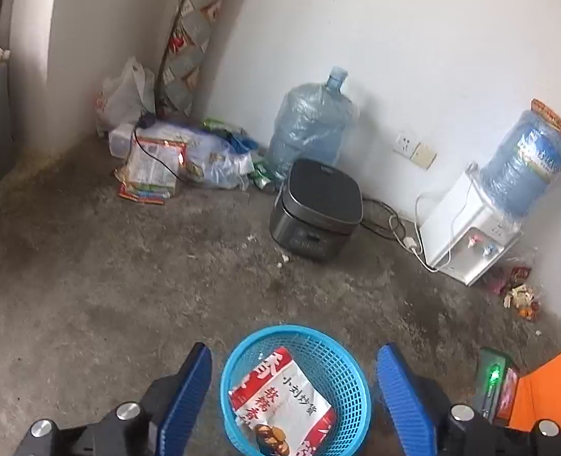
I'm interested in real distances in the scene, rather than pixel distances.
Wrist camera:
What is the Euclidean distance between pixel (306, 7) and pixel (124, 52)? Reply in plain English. 68.5 cm or so.
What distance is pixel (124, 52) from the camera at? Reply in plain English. 97.1 cm, roughly.
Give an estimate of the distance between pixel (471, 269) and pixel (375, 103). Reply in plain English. Around 78.7 cm, point to point.
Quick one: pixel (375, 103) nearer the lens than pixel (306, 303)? no
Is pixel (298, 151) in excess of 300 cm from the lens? no
